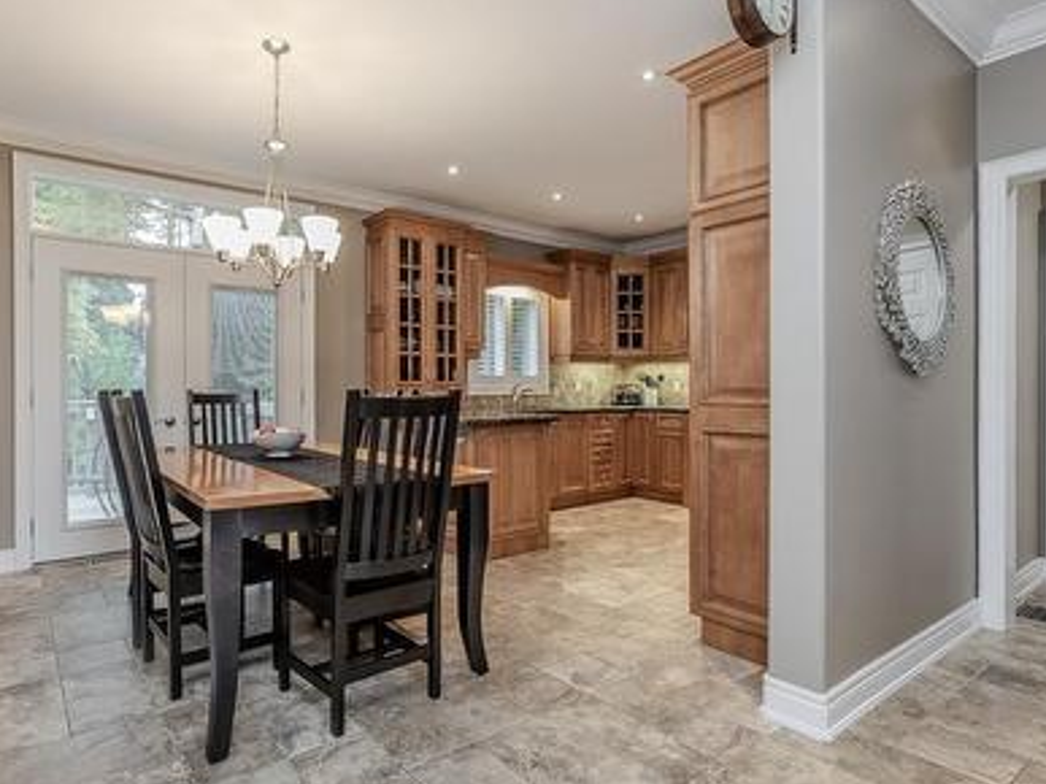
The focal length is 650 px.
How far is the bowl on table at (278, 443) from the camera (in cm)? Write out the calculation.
Edge pixels: (251, 437), (303, 443)
Real span: about 24.8 cm
Span in the image = sqrt((303 - 251)^2 + (443 - 437)^2) = 52 px
Distance from the camera = focal length * real span / span in the image = 650 * 24.8 / 52 = 310.0 cm
